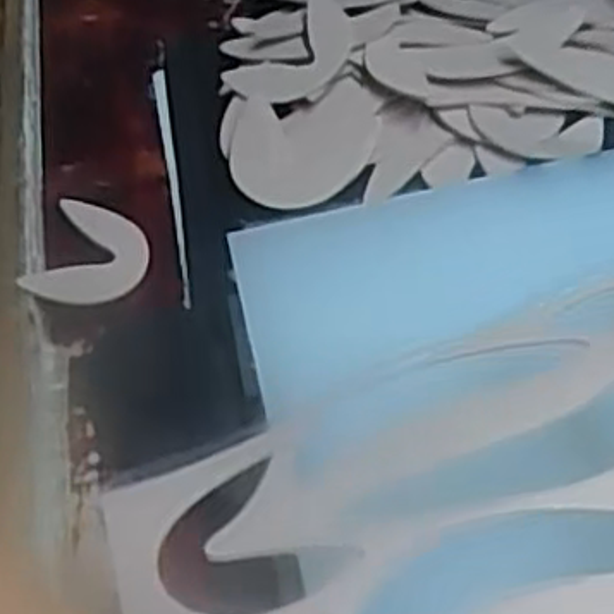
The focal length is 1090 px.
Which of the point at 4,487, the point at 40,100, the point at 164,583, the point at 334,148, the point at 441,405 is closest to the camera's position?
the point at 164,583

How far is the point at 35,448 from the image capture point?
0.436 meters

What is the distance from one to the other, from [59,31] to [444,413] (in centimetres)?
38.7

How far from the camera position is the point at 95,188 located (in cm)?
53.3

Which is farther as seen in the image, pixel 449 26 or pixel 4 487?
pixel 449 26

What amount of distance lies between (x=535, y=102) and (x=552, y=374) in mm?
219

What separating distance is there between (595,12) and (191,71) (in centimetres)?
21.5

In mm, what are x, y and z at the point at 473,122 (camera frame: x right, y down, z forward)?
(79, -87, 512)

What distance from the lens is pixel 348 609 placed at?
0.280 m

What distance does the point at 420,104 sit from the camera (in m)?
0.509

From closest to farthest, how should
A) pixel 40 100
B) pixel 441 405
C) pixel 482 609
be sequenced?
pixel 482 609 < pixel 441 405 < pixel 40 100

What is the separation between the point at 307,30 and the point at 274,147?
73 millimetres

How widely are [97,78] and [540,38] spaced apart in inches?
9.33

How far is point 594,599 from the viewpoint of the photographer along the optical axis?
0.266 meters

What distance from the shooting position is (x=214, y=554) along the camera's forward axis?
310mm

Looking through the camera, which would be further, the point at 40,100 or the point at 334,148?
the point at 40,100

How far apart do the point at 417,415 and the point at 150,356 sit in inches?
6.36

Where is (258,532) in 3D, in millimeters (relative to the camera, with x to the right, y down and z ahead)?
(-13, 63, 314)

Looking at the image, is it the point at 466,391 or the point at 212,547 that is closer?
the point at 212,547

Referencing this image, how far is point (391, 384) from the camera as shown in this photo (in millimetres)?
363

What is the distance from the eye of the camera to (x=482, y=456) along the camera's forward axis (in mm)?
314

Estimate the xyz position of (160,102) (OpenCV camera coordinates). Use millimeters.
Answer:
(-76, -107, 572)

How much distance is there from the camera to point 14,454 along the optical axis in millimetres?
431
